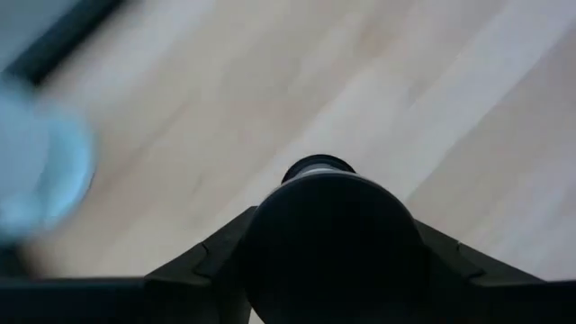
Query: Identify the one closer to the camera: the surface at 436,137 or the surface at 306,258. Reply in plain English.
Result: Pretty sure it's the surface at 306,258.
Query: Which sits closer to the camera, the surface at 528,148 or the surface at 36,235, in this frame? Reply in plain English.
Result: Pretty sure it's the surface at 528,148.
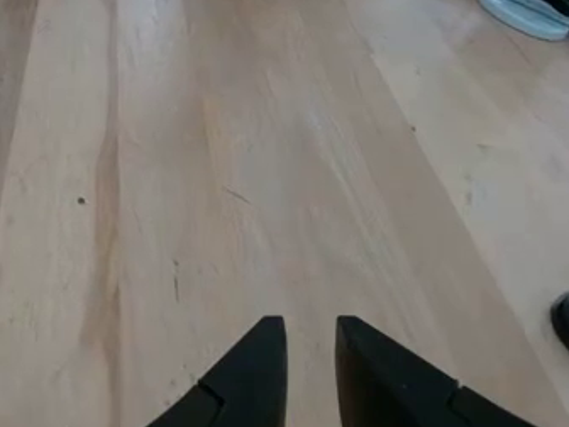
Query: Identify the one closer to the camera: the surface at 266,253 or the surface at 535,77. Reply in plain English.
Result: Pretty sure it's the surface at 266,253.
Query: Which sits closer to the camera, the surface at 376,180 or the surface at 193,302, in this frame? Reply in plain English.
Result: Pretty sure it's the surface at 193,302.
